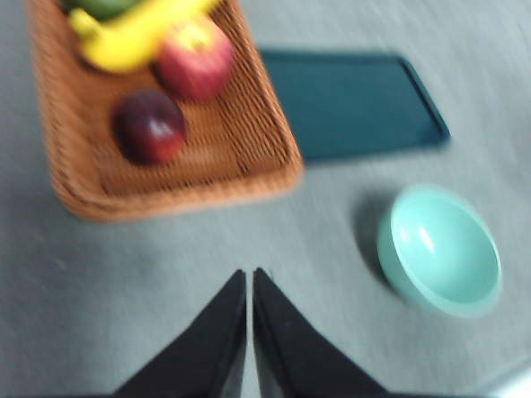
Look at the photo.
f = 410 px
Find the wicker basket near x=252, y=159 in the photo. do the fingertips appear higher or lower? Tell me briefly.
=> The fingertips are lower in the photo.
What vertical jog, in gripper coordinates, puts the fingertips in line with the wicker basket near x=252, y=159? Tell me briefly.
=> Move the gripper 0.043 m down.
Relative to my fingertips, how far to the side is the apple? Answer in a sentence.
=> With respect to the gripper tips, the lateral displacement of the apple is 0.050 m left.
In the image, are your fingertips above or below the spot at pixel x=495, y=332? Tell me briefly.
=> The fingertips appear above the spot at pixel x=495, y=332 in the image.
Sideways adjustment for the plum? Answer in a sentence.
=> The TCP must translate sideways to align with the plum, by 0.079 m left.
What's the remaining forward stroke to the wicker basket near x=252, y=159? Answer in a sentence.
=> The remaining forward travel before the fingers are even with the wicker basket is 0.262 m.
